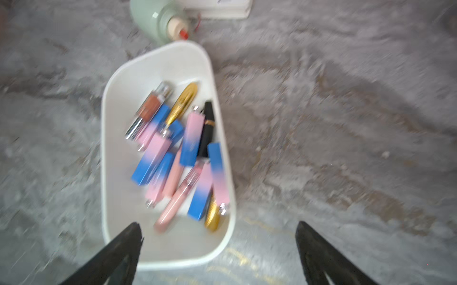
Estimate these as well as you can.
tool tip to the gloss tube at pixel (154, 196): 17.4 centimetres
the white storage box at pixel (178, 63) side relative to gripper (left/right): left
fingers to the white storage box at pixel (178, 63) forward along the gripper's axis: 20.1 centimetres
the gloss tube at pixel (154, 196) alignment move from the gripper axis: left 9.8 centimetres, down 8.7 centimetres
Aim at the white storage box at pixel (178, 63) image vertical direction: up
